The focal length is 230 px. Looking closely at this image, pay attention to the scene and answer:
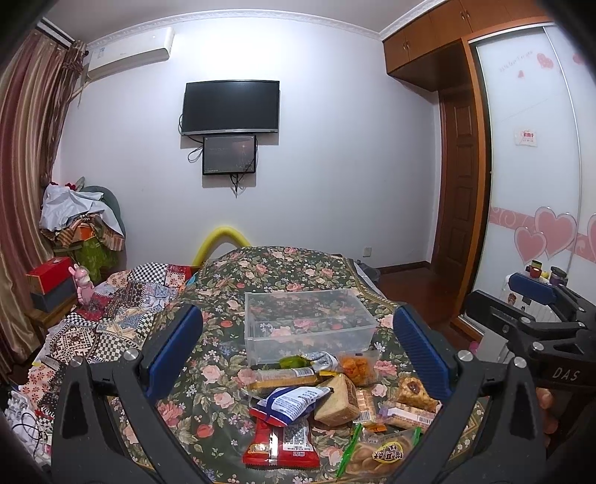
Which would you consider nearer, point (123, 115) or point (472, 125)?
point (123, 115)

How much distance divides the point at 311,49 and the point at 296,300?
78.79 inches

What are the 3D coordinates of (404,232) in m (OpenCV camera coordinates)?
(1.081, -0.082, 2.170)

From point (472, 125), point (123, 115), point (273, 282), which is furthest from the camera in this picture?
point (472, 125)

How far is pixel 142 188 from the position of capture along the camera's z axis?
4.738 feet

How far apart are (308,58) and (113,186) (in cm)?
191.6

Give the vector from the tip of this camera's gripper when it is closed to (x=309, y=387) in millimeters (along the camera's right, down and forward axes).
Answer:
(16, 177, 150)

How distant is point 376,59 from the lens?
1593 mm

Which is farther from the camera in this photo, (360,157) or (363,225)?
(363,225)

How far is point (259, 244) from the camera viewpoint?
5.951ft

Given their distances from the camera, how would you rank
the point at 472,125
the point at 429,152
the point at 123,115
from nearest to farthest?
1. the point at 123,115
2. the point at 472,125
3. the point at 429,152

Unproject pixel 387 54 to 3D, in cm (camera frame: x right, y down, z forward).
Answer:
(86.6, -182.0, 155.5)

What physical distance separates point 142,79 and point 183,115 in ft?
2.003

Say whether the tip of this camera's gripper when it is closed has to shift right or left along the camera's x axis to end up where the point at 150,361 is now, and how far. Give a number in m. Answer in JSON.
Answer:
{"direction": "left", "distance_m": 0.057}

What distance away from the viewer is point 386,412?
25.5cm

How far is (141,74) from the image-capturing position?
1.163m

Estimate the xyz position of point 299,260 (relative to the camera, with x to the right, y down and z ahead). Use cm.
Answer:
(0.3, 8.5, 97.3)

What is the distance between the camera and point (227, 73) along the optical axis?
1.369 meters

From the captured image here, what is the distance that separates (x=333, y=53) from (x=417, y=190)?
5.122 feet

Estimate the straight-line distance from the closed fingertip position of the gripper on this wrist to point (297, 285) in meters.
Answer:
0.692

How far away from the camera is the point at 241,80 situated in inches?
53.68

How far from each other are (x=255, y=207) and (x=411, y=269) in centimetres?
177.9

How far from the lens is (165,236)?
1.589m

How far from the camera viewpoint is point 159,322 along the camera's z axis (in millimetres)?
507

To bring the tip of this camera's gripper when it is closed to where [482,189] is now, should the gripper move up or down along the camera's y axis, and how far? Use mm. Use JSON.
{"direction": "up", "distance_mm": 333}

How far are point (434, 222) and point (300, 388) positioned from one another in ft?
8.029

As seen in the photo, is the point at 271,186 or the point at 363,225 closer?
the point at 271,186
